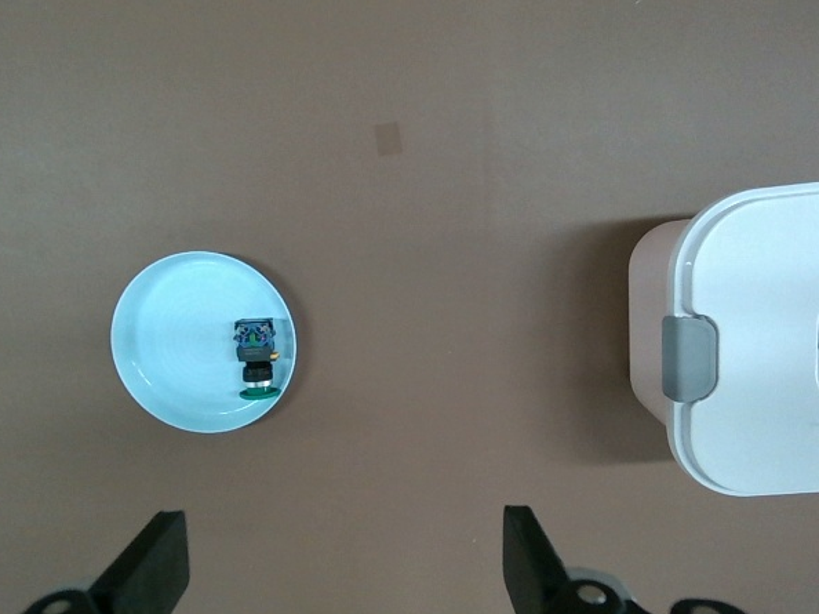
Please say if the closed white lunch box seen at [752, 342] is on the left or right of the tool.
Going by the photo, right.

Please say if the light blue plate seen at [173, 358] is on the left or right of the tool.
Going by the photo, left.

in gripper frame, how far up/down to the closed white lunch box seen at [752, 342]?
It's 0.022 metres up in the gripper's frame.

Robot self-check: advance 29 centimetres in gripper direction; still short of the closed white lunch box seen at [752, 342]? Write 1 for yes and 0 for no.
0

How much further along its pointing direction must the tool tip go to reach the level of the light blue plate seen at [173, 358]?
Something like 0.386 metres.

